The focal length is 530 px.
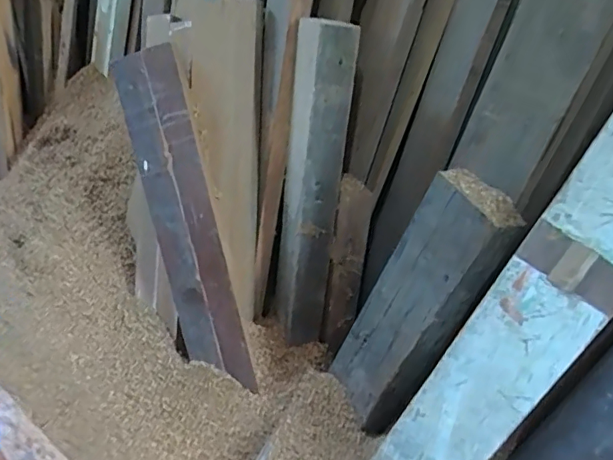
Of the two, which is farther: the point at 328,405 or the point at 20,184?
the point at 20,184

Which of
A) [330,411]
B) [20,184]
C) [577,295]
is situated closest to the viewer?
[577,295]

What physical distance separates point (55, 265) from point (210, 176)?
0.487 m

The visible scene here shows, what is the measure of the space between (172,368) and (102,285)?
28.2cm

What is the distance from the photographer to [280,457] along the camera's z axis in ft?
3.142

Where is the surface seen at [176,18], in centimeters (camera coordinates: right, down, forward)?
(-25.0, -40.5, 100.6)

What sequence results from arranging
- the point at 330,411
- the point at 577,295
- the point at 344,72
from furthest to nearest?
the point at 330,411
the point at 344,72
the point at 577,295

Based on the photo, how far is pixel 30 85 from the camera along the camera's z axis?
1477mm

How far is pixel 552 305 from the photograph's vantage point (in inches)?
25.05

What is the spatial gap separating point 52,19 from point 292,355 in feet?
3.499

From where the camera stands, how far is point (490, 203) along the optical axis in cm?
68.4

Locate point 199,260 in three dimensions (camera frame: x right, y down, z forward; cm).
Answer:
(-20.5, 5.8, 100.6)

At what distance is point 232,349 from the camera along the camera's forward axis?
1.031m

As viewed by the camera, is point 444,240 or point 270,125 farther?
point 270,125

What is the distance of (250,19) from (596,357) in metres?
0.750

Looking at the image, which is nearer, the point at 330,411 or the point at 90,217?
the point at 330,411

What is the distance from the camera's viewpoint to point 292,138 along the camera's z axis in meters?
0.927

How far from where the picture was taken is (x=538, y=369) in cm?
65.3

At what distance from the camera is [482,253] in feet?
2.321

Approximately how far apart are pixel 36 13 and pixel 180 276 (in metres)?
0.884

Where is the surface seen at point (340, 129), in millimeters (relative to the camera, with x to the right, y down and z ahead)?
(57, -168, 872)

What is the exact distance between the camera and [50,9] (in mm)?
1363

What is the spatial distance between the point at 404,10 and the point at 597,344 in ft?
1.785
